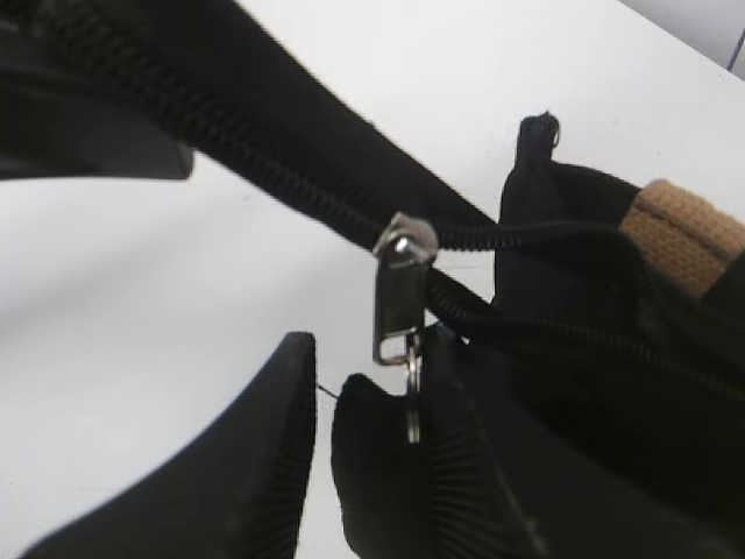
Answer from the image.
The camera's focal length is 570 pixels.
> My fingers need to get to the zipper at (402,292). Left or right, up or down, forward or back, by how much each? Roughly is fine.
It's 1 cm to the right, 2 cm up and 0 cm back.
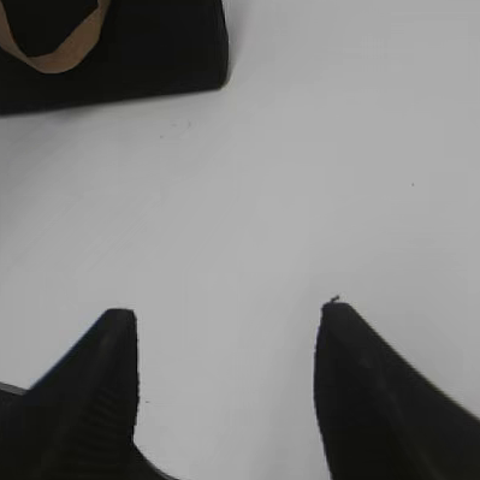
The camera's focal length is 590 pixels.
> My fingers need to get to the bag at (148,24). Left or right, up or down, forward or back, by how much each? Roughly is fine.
It's 5 cm to the left, 3 cm up and 32 cm forward.
